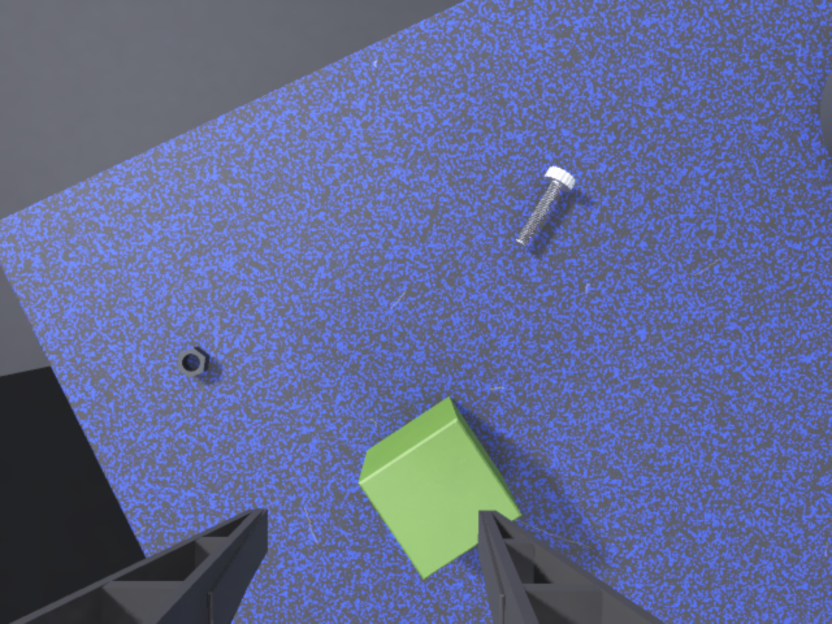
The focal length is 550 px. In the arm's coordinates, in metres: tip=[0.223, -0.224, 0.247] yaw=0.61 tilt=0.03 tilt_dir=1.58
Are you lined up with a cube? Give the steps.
Cube: at (434, 486)
Where the gripper would land: (394, 397)
Offset right in the picture ≈ 0.019 m
Offset up in the picture ≈ -0.028 m
Picture right, in the arm's axes = (cos(yaw), sin(yaw)) = (cos(0.61), sin(0.61)) = (0.820, 0.573)
Picture up, in the arm's axes = (-sin(yaw), cos(yaw)) = (-0.573, 0.820)
Move = offset right × picture right + offset up × picture up = 0.019 × (0.820, 0.573) + (-0.028) × (-0.573, 0.820) = (0.032, -0.012) m
Target = tip + move = (0.223, -0.224) + (0.032, -0.012) = (0.255, -0.236) m
Length of the move = √(0.032² + (-0.012)²) = 0.034 m
Lined up (within 0.02 m)? 0.034 ≥ 0.02, so no
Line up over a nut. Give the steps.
Nut: at (185, 364)
Where the gripper would land: (394, 397)
Offset right in the picture ≈ -0.103 m
Offset up in the picture ≈ 0.017 m
Picture right, in the arm's axes = (cos(yaw), sin(yaw)) = (cos(0.61), sin(0.61)) = (0.820, 0.573)
Picture up, in the arm's axes = (-sin(yaw), cos(yaw)) = (-0.573, 0.820)
Move = offset right × picture right + offset up × picture up = -0.103 × (0.820, 0.573) + 0.017 × (-0.573, 0.820) = (-0.094, -0.045) m
Target = tip + move = (0.223, -0.224) + (-0.094, -0.045) = (0.129, -0.269) m
Length of the move = √((-0.094)² + (-0.045)²) = 0.104 m
Lined up before the move (within 0.02 m)? 0.104 ≥ 0.02, so no
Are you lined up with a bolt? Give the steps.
Bolt: at (546, 200)
Where the gripper would land: (394, 397)
Offset right in the picture ≈ 0.073 m
Offset up in the picture ≈ 0.096 m
Picture right, in the arm's axes = (cos(yaw), sin(yaw)) = (cos(0.61), sin(0.61)) = (0.820, 0.573)
Picture up, in the arm's axes = (-sin(yaw), cos(yaw)) = (-0.573, 0.820)
Move = offset right × picture right + offset up × picture up = 0.073 × (0.820, 0.573) + 0.096 × (-0.573, 0.820) = (0.005, 0.121) m
Target = tip + move = (0.223, -0.224) + (0.005, 0.121) = (0.228, -0.103) m
Length of the move = √(0.005² + 0.121²) = 0.121 m
Lined up (within 0.02 m)? 0.121 ≥ 0.02, so no
